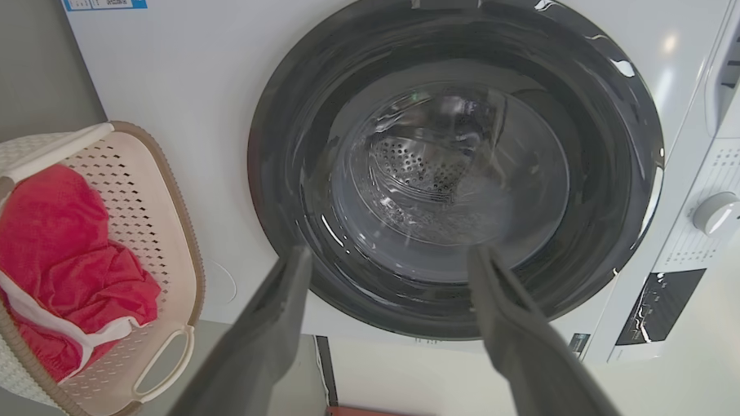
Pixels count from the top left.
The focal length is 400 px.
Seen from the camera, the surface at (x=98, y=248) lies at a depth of 52.5 centimeters.
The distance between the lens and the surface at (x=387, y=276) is 64.7 centimeters.
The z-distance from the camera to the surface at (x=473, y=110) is 50.2 centimeters.
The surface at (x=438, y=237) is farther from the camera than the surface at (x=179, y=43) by 12.3 centimeters.
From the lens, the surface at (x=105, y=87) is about 55.0 centimeters away.
